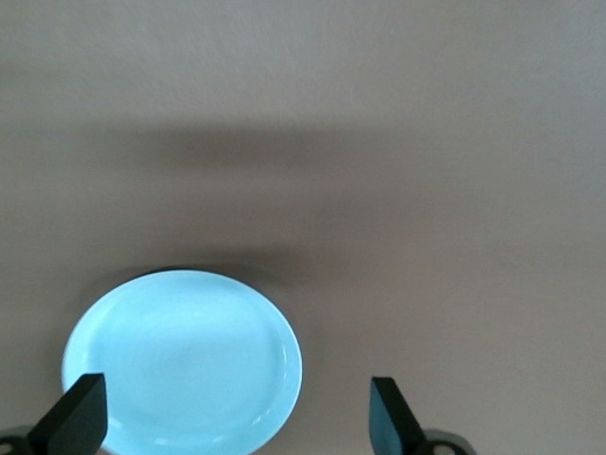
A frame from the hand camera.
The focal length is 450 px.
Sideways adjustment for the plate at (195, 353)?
Something like 4.9 centimeters to the left.

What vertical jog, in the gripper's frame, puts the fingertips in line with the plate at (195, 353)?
Move 6.7 centimeters down.

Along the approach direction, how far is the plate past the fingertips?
Around 19.2 centimeters to go.

